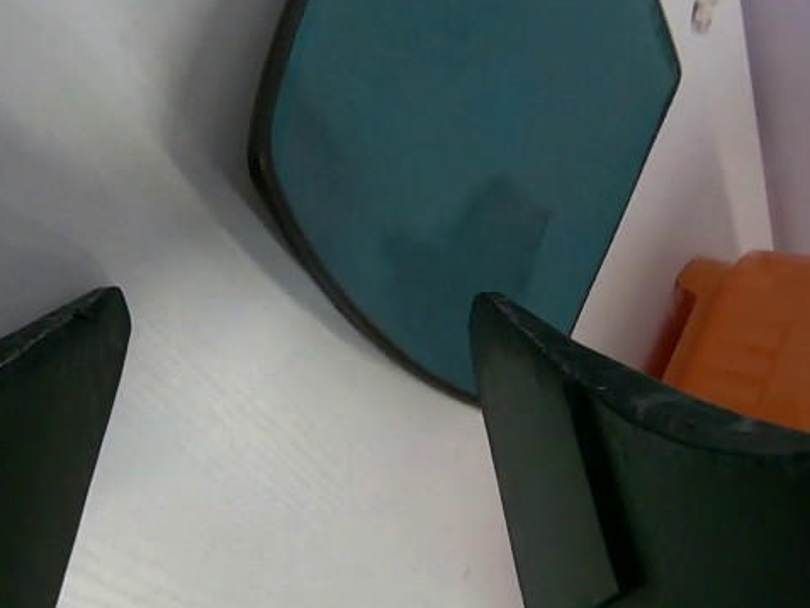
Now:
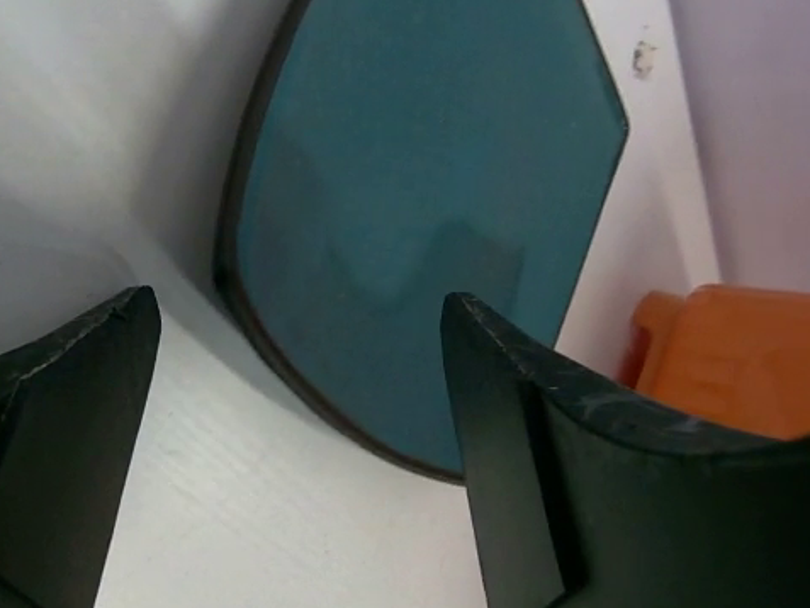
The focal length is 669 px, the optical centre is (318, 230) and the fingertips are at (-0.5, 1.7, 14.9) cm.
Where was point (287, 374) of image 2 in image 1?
[321, 277]
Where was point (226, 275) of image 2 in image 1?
[262, 173]
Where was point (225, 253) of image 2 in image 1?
[259, 154]
